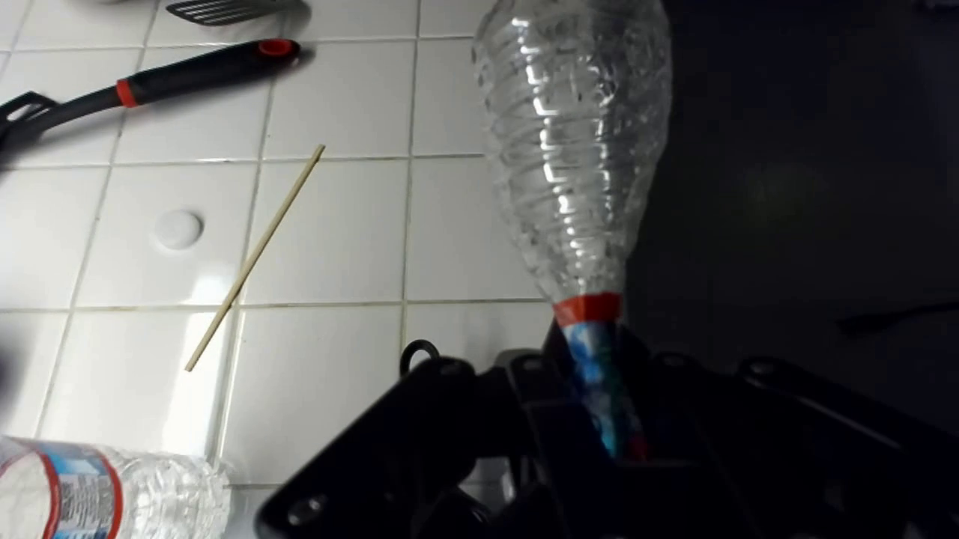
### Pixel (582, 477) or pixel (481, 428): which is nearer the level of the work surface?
The one that's lower is pixel (481, 428).

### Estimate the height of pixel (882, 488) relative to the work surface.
Pixel (882, 488) is 9.4 inches above the work surface.

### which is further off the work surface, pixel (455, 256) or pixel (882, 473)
Of pixel (455, 256) and pixel (882, 473), pixel (882, 473) is higher.

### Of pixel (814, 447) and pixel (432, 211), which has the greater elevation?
The one that's higher is pixel (814, 447).

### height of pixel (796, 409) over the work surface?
Pixel (796, 409) is 9.0 inches above the work surface.

